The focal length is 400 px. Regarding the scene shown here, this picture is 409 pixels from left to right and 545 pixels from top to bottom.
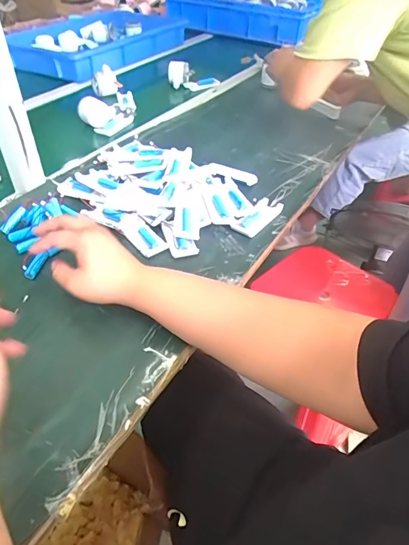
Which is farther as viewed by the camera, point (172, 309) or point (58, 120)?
point (58, 120)

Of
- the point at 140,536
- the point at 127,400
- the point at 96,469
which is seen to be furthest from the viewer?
the point at 140,536

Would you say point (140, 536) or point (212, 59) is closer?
point (140, 536)

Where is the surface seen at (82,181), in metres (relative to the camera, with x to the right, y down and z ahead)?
(-0.208, -0.157, 0.683)

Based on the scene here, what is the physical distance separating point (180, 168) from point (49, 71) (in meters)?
0.69

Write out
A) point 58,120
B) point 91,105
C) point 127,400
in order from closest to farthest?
point 127,400 < point 91,105 < point 58,120

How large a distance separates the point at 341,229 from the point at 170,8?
1114 mm

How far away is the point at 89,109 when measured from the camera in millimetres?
904

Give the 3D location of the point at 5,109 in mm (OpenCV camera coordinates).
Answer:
(-298, -244, 596)

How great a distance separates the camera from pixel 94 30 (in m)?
1.45

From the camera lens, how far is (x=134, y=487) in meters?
0.82

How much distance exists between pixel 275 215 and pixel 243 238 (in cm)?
8.4

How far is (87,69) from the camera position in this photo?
1102mm

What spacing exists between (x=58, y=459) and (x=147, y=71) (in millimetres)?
1284

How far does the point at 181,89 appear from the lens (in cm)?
114.9

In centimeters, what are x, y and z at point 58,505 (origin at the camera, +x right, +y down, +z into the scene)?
(-13.0, 20.7, 35.4)

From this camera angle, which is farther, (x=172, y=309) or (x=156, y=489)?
(x=156, y=489)

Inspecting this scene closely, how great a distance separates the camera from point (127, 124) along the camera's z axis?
932 millimetres

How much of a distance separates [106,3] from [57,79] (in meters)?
0.82

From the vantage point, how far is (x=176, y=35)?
1.45 m

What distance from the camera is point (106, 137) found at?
0.90 meters

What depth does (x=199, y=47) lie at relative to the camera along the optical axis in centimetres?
154.1

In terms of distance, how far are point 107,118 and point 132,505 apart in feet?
2.77
